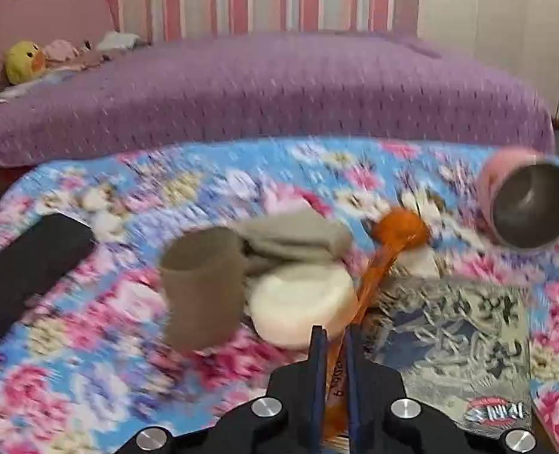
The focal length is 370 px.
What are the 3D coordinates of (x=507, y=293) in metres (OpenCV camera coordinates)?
(0.123, 0.036, 0.171)

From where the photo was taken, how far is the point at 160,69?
1134 millimetres

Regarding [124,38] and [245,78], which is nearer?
[245,78]

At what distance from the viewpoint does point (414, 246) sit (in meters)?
0.25

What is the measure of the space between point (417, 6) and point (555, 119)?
1.34 metres

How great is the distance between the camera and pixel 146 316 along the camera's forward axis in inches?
8.51

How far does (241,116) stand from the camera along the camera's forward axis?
0.90 m

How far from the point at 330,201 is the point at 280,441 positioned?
24.6 centimetres

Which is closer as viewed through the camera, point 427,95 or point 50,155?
point 427,95

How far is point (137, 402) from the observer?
167 millimetres

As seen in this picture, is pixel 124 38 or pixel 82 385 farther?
pixel 124 38

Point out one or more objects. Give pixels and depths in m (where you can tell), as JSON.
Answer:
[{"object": "grey printed packet", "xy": [455, 344], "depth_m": 0.156}, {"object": "black phone", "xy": [15, 279]}, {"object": "cardboard tube", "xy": [201, 297], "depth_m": 0.175}, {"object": "white round disc", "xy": [302, 306], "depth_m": 0.189}, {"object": "orange spoon", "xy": [398, 231], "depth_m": 0.247}, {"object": "long orange snack wrapper", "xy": [372, 279], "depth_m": 0.210}]

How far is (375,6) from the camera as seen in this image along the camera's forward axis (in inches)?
93.39

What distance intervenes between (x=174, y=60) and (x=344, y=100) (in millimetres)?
780

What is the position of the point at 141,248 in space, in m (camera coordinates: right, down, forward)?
(-0.105, 0.015, 0.268)

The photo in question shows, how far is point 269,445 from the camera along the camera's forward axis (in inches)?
2.67

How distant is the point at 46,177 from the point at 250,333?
34.7 centimetres

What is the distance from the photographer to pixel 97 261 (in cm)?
25.9
